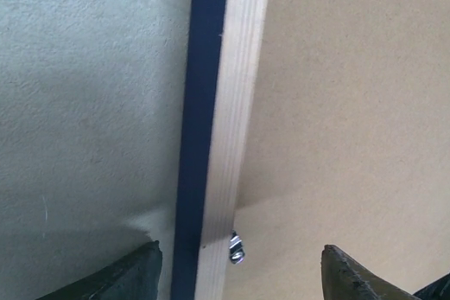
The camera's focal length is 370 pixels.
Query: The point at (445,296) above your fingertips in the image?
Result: no
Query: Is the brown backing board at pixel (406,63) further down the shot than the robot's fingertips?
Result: no
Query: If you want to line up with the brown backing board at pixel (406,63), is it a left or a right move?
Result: right
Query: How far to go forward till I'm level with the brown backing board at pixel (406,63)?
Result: roughly 100 mm
